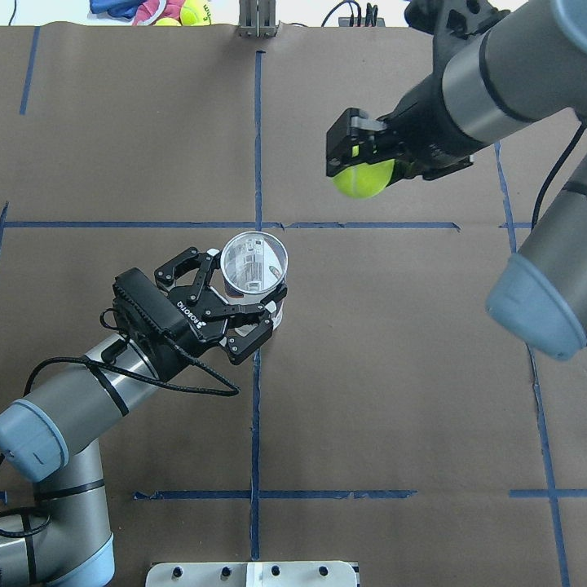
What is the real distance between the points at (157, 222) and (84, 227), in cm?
11.6
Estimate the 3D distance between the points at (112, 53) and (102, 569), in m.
0.839
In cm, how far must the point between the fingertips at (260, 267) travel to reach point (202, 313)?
9.5
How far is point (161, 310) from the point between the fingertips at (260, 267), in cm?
17.7
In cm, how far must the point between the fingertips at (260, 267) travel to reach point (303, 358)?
20.4
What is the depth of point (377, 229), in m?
0.898
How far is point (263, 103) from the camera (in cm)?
97.9
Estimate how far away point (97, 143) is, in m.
0.946
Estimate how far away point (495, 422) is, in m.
0.792
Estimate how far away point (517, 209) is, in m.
0.907
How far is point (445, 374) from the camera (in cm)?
81.7
